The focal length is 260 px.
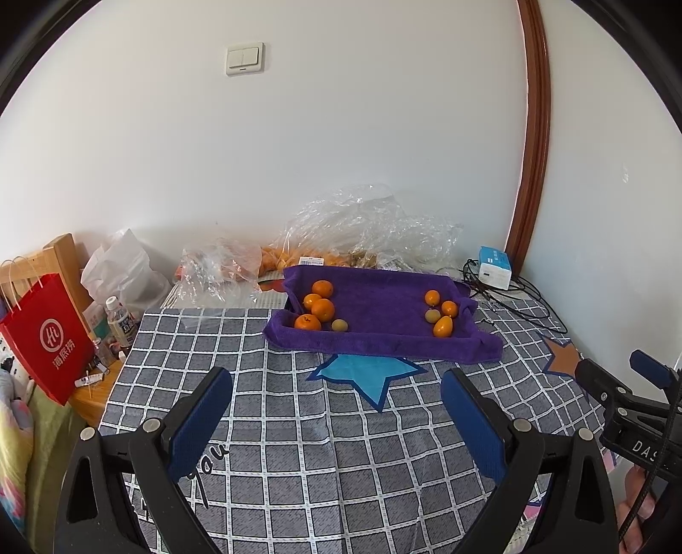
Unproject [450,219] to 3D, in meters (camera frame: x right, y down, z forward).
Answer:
(0.315, -0.211, 0.657)

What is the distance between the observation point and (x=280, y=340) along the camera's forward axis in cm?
39.1

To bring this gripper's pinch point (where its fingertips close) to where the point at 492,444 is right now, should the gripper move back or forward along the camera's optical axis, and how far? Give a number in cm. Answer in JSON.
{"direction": "back", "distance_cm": 6.8}

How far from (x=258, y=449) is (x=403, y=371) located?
0.229 m

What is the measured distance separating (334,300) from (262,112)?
45.7cm

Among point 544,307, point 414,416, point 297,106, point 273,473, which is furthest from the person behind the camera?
point 544,307

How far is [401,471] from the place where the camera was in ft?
0.778

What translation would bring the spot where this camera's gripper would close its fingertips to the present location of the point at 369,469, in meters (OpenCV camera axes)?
(0.036, 0.155, 0.110)

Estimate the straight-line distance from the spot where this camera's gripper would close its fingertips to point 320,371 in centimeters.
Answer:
24.0

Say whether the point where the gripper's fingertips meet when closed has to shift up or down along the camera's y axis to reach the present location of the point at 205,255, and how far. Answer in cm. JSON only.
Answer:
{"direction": "up", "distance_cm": 12.0}

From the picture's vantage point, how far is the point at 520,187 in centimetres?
60.7

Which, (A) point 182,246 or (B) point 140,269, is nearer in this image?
(B) point 140,269

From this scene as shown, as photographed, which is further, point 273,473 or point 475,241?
point 475,241

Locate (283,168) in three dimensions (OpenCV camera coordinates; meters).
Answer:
(-0.125, -0.296, 0.553)

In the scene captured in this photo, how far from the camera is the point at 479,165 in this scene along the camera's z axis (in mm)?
578

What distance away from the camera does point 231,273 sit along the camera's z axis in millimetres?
486

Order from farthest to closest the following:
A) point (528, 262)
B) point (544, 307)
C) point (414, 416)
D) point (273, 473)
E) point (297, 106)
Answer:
point (528, 262)
point (544, 307)
point (297, 106)
point (414, 416)
point (273, 473)

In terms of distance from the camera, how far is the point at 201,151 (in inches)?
19.56

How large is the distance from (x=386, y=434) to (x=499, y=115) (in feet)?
2.637

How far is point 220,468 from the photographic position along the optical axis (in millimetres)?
224

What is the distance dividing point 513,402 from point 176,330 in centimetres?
56.3

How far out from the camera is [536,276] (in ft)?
2.063

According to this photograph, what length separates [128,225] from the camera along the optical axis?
55.6 centimetres

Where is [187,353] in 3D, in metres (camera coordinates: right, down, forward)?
(-0.237, 0.091, 0.362)

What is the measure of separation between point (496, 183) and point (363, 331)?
1.943ft

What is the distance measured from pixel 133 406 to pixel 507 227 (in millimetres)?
994

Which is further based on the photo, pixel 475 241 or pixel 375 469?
pixel 475 241
